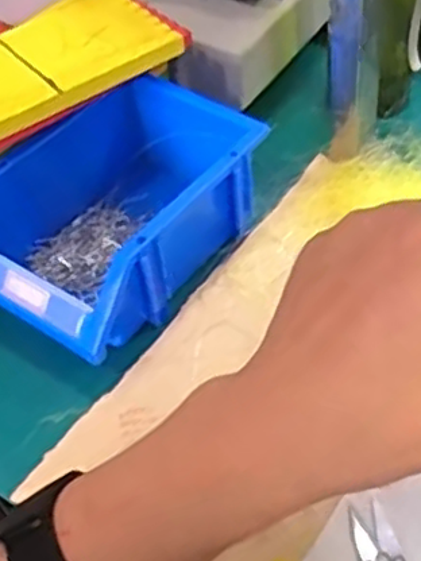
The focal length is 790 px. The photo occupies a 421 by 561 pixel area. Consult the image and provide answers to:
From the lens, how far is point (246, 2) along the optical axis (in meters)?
0.63

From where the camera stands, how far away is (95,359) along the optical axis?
47.9 cm

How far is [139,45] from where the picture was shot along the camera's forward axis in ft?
1.74

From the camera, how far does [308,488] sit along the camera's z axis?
0.801 ft

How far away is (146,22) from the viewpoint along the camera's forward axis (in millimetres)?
547

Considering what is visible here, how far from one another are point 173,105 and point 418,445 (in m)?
0.36

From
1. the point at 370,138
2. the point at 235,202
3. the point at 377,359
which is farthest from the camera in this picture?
the point at 370,138

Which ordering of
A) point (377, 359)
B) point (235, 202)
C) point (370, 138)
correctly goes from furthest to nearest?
point (370, 138)
point (235, 202)
point (377, 359)

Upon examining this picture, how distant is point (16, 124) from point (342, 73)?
210 millimetres

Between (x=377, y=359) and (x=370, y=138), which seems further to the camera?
(x=370, y=138)

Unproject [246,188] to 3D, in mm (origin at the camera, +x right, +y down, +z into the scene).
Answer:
(25, -60, 522)

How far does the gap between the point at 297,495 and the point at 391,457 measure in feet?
0.11

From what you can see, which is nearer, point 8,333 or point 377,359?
point 377,359

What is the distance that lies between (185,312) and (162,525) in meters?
0.27

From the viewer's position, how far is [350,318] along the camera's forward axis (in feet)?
0.81

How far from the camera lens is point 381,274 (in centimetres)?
24.9

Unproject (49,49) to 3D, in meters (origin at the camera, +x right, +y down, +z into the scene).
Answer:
(-0.104, -0.152, 0.547)

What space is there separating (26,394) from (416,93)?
37.4cm

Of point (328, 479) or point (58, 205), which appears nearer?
point (328, 479)

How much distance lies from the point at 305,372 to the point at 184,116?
0.33 meters

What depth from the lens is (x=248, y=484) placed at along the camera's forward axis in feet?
0.80

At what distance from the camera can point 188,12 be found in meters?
0.64

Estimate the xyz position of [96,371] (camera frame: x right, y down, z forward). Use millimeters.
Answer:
(-69, 57, 501)
